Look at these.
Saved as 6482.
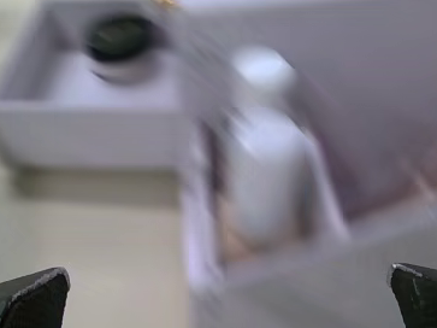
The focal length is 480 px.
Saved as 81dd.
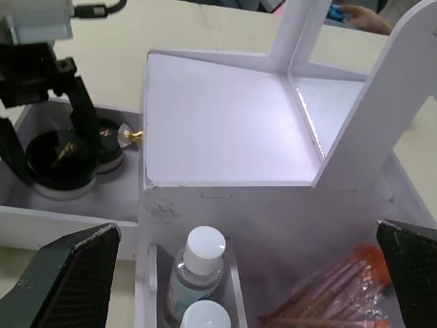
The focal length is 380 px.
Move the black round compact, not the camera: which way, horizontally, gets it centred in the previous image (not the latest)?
right

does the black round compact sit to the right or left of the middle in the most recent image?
left

